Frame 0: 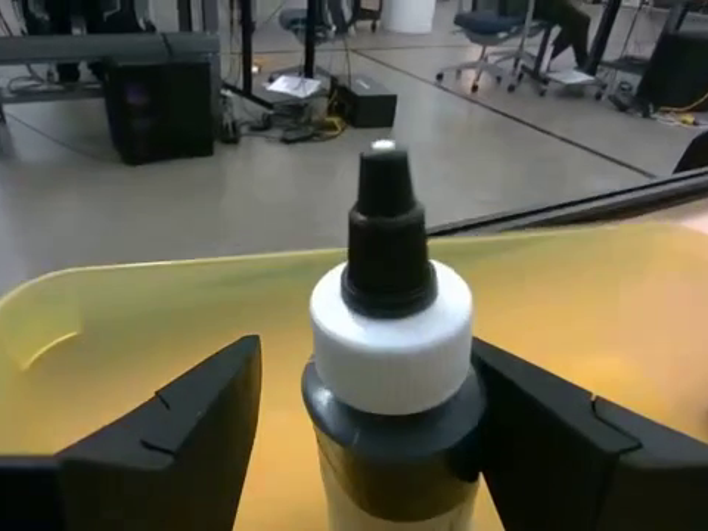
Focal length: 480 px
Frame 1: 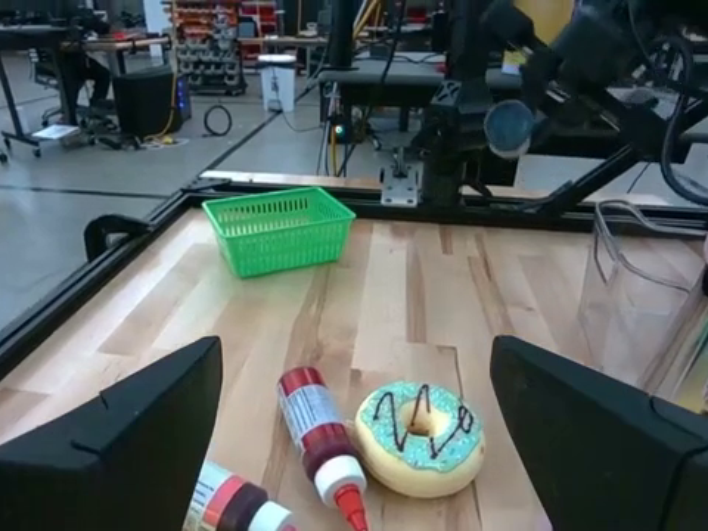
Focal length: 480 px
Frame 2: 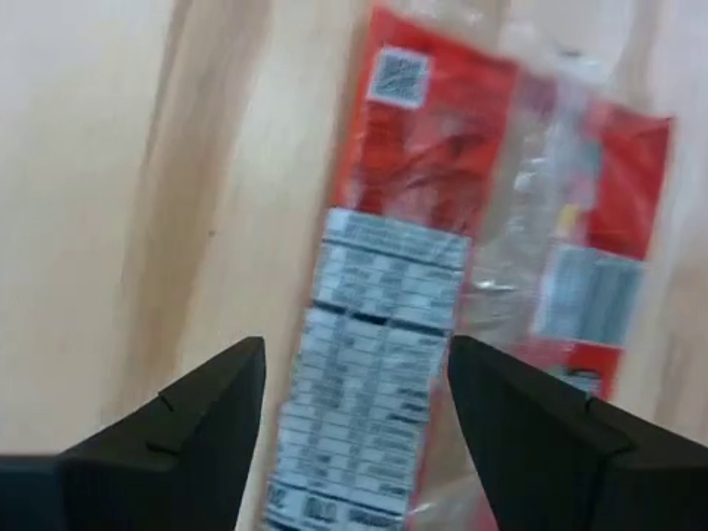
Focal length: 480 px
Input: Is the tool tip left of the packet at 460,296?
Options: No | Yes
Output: Yes
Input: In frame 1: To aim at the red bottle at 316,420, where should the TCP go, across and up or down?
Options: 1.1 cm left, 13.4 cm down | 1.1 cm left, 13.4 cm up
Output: 1.1 cm left, 13.4 cm down
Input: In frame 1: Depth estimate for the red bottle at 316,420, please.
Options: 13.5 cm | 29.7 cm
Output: 29.7 cm
